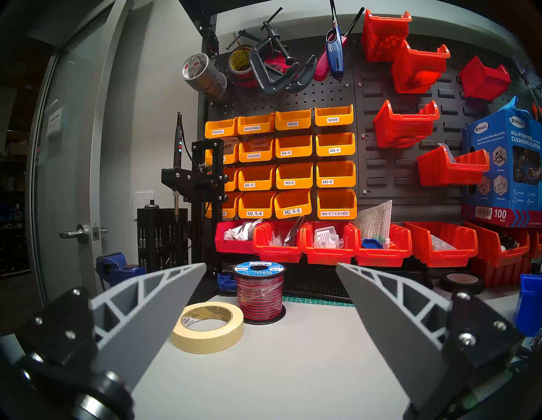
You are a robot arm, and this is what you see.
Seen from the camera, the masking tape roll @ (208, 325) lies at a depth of 32.3 centimetres.
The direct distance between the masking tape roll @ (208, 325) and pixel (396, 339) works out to 33.0 centimetres.
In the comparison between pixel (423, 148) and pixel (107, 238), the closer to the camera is pixel (423, 148).
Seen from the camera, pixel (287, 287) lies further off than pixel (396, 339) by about 41.6 centimetres.
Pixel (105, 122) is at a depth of 92.6 centimetres.
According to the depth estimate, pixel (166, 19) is 83.6 centimetres from the camera.
